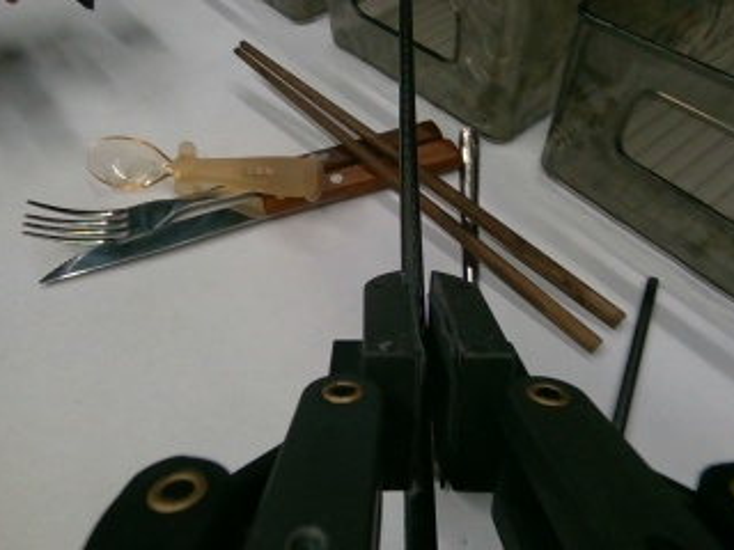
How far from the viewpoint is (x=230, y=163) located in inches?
9.15

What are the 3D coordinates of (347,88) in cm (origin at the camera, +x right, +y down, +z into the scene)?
(-1.1, -11.1, 29.5)

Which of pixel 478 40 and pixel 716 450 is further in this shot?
pixel 478 40

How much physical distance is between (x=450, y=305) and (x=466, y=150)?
18.1cm

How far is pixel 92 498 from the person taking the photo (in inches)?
6.72

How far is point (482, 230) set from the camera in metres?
0.22

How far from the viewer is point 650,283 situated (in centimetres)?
20.0

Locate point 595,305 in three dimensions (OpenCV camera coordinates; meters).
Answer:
(0.088, 0.012, 0.192)

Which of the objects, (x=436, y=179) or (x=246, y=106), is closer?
(x=436, y=179)

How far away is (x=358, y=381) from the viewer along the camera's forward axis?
0.07 metres

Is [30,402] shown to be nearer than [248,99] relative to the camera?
Yes

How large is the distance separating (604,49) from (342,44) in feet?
0.59

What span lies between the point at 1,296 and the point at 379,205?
0.18 metres

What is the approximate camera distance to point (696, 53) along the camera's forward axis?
0.924ft

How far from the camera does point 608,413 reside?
173 millimetres

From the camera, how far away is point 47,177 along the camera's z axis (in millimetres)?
274

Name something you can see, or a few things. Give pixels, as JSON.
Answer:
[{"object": "thin black chopstick", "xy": [409, 127]}]

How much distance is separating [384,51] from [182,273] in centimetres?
16.9
